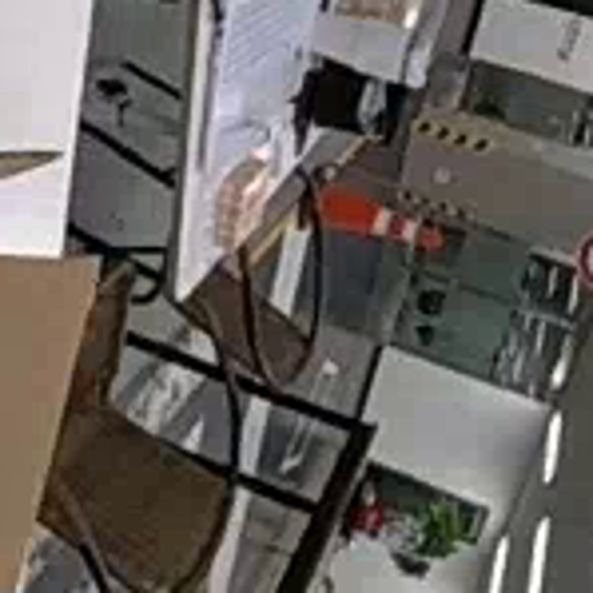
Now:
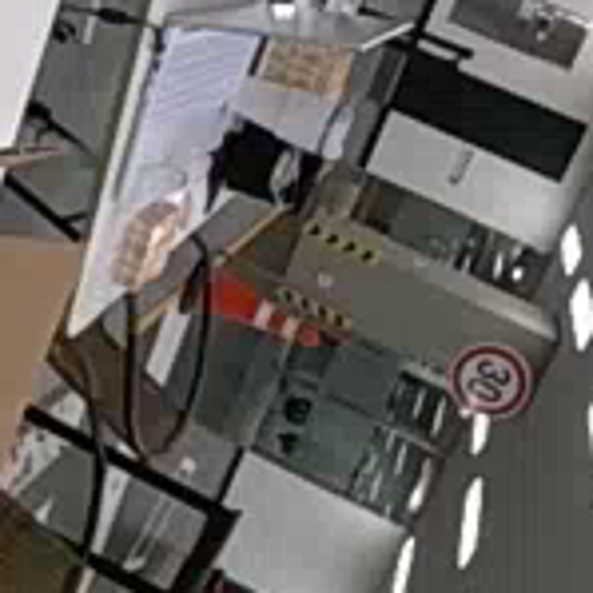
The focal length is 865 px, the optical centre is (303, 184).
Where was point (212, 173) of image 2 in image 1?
[297, 116]
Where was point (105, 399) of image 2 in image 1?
[227, 337]
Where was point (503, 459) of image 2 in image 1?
out of view
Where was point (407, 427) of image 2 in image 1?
[544, 307]
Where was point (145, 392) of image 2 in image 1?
[268, 320]
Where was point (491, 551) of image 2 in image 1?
out of view
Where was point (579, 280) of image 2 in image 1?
out of view
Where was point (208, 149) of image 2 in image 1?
[289, 96]
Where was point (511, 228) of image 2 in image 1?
out of view
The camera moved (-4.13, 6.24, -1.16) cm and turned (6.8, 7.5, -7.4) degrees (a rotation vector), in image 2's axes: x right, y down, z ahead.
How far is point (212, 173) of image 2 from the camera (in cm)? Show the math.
Same point in image 1: (297, 116)
Lens distortion: small
Without the rotation = (297, 116) rotated by (-6.8, -7.5, 7.4) degrees = (186, 211)
Parallax in y = 211 − 173 = 38 px
Pixels from centre = 211 − 184 = 27 px
Depth = (focal length × move down − pixels from centre × move ahead) ÷ parallax = (865 × 6.24 − 27 × (-1.16)) ÷ 38 = (5397.6 − (-31.32)) ÷ 38 = 5428.92 ÷ 38 = 142.9 cm
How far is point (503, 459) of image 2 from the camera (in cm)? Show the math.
Same point in image 1: out of view, so can't triangulate
Estimated depth ≈ 799.2 cm
